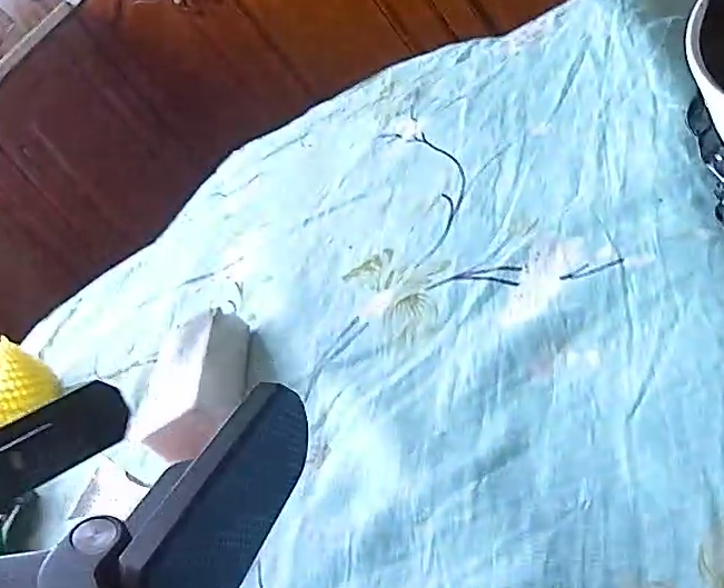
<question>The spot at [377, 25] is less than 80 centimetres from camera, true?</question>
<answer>Nope.</answer>
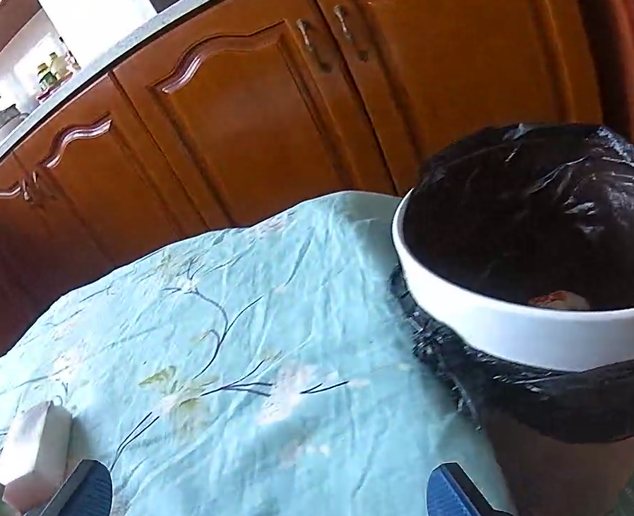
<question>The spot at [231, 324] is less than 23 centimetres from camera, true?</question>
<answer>Nope.</answer>
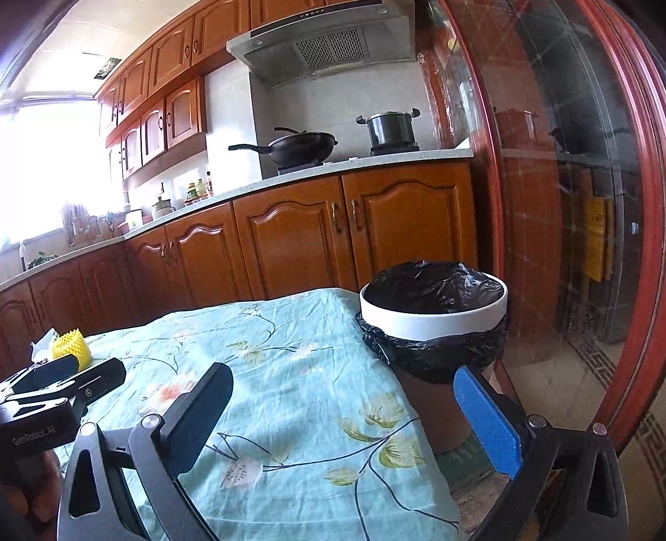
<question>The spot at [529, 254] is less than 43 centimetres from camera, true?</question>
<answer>Nope.</answer>
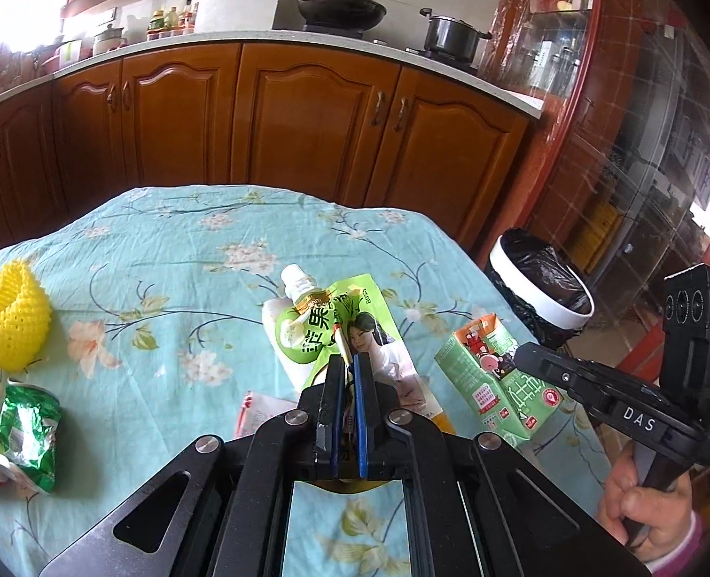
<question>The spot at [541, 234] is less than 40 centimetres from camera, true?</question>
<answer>Nope.</answer>
